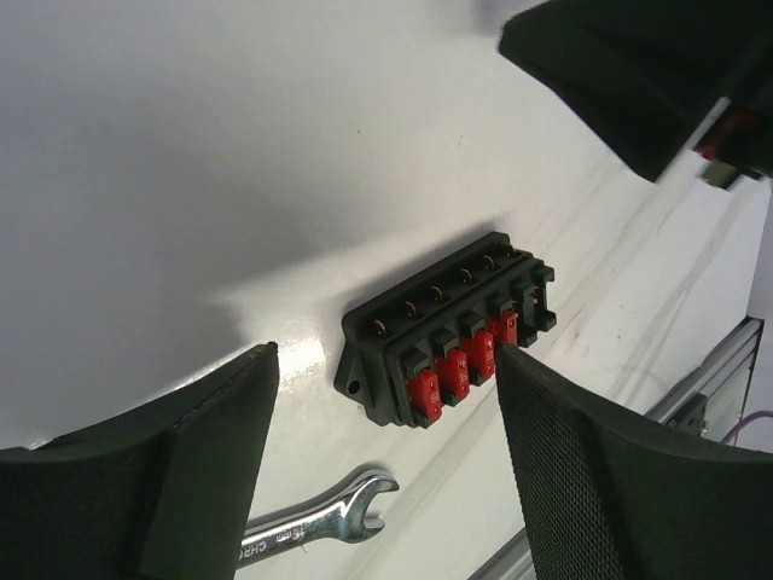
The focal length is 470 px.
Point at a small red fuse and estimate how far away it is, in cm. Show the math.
Pixel: (478, 347)
Endpoints: (477, 331), (479, 375)
Size in pixels = sqrt((479 - 477)^2 + (375 - 331)^2) = 44 px
Physical size: about 1.8 cm
Depth = focal length * physical size / size in pixels = 470 * 1.8 / 44 = 19.2 cm
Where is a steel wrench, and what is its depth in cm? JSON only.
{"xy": [336, 514], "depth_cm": 19.8}
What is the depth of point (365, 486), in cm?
20.6
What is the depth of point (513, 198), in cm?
23.2
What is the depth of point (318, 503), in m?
0.20
